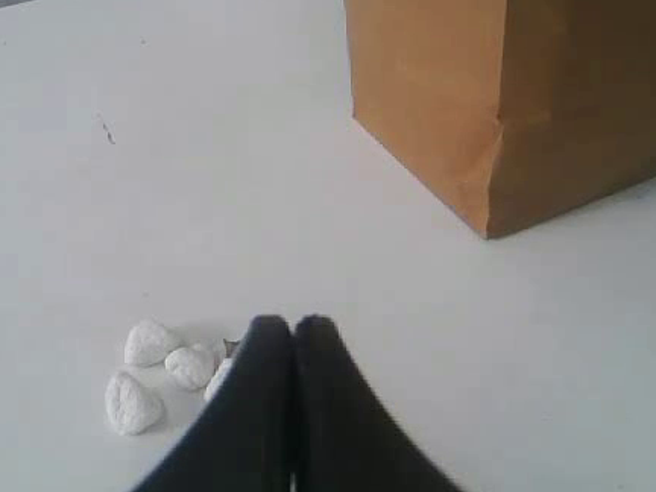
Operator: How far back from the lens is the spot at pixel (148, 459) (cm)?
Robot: 28.9 cm.
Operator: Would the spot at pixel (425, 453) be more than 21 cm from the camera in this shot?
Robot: Yep.
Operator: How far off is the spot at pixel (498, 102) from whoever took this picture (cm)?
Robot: 32.0 cm.
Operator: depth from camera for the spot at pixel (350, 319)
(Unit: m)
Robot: 0.337 m.
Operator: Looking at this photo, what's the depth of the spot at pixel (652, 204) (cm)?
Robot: 38.6 cm.
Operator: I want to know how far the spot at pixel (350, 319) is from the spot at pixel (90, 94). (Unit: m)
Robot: 0.284 m.
